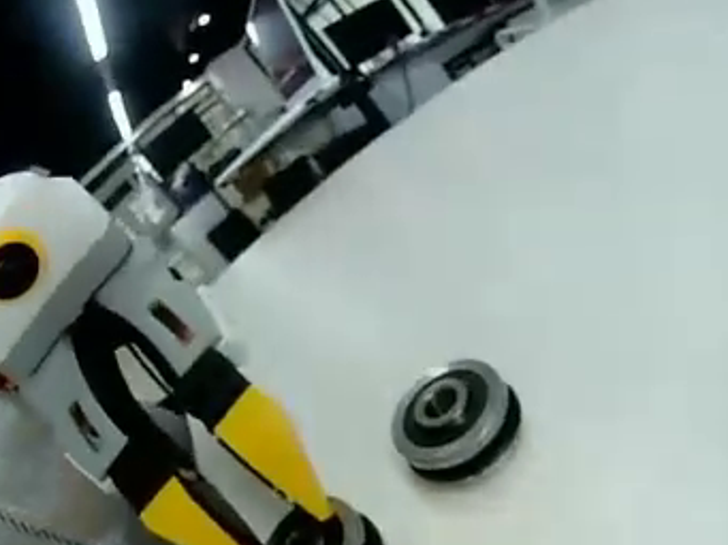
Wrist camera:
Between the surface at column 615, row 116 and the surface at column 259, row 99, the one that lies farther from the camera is the surface at column 259, row 99.
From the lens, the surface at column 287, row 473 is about 0.131 m away.
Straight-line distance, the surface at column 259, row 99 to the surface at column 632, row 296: 5.181 m.
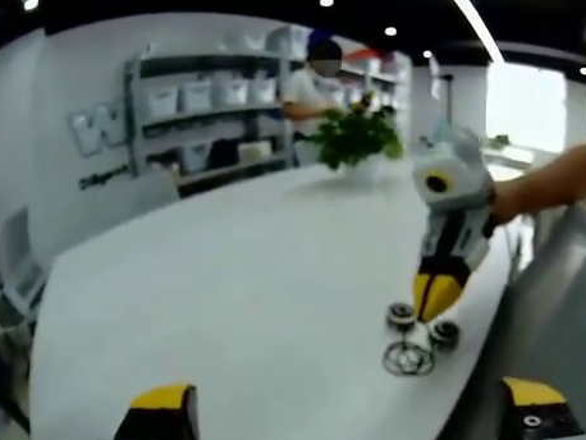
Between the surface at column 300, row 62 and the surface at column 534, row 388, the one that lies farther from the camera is the surface at column 300, row 62.
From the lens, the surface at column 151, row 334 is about 0.348 m away.
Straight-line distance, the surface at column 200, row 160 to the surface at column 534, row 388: 2.566 m.
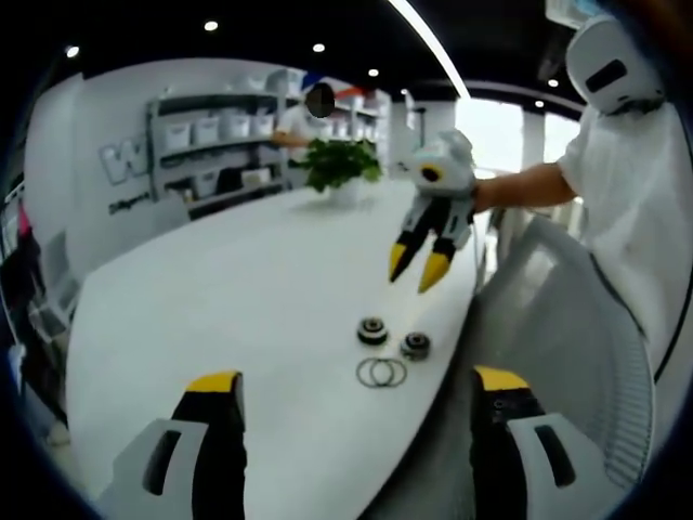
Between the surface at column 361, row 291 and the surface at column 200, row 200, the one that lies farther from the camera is the surface at column 200, row 200.
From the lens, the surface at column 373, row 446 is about 0.172 m away.
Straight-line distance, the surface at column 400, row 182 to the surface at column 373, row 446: 1.694 m.
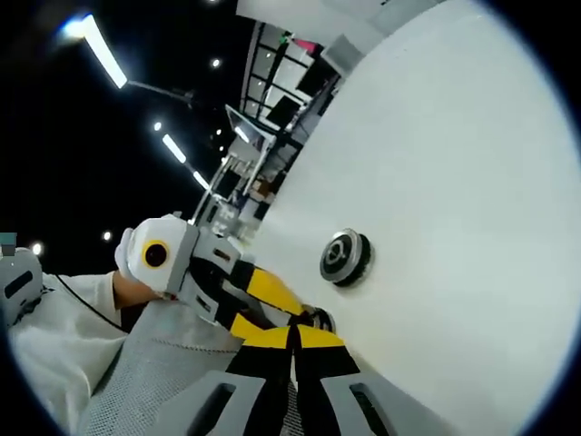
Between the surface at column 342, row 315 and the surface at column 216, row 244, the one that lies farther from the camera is the surface at column 216, row 244.
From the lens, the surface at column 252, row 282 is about 0.143 m away.
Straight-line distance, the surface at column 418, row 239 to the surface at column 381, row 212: 0.049 m.
